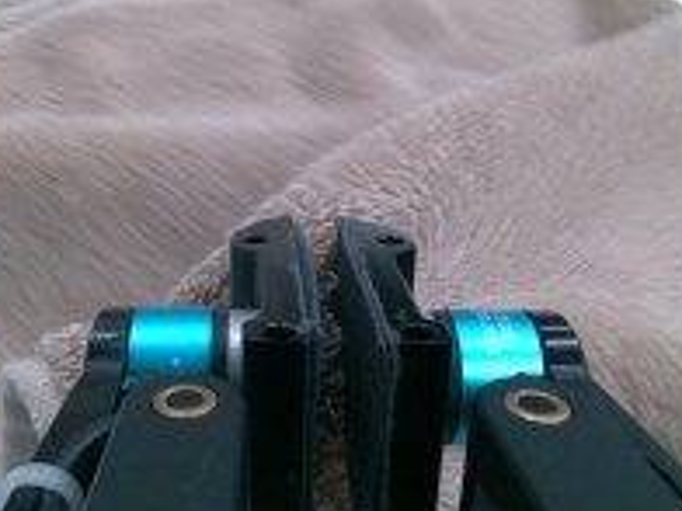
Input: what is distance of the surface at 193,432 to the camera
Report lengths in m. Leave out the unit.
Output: 0.065
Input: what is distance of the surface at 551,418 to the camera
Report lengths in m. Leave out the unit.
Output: 0.071
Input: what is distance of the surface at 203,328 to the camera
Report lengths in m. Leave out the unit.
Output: 0.083
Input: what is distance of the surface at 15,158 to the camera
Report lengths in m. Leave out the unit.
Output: 0.207
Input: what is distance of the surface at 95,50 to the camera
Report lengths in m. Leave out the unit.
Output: 0.261
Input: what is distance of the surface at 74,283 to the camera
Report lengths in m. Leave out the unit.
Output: 0.197
